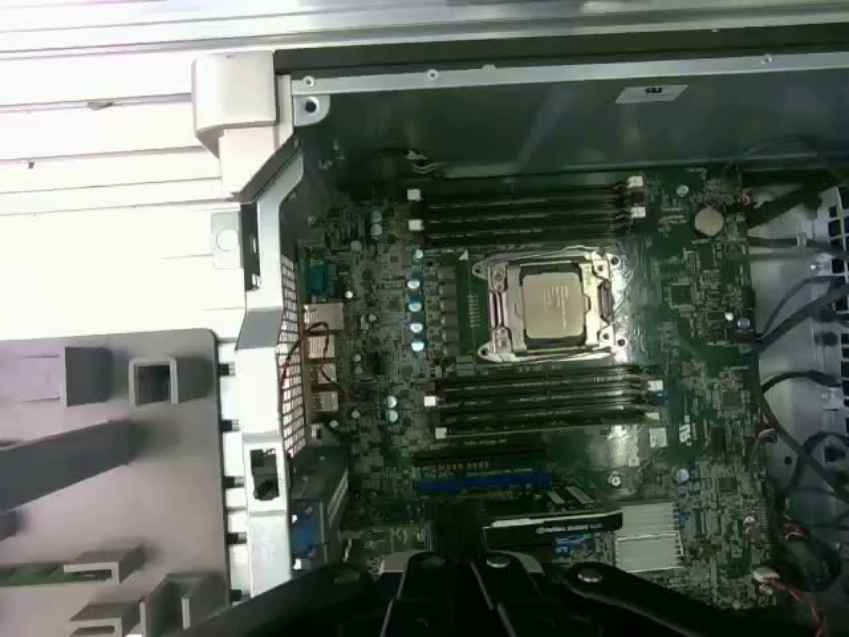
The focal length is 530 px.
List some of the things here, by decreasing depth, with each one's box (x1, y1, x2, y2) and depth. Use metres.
black cable: [747, 236, 849, 261]; 0.374 m
black cable: [743, 175, 838, 228]; 0.373 m
black cable: [752, 285, 849, 357]; 0.355 m
green computer motherboard: [298, 169, 771, 606]; 0.354 m
silver CPU processor: [472, 247, 625, 362]; 0.353 m
black cable: [777, 519, 842, 596]; 0.352 m
silver metal heatsink: [616, 502, 683, 573]; 0.346 m

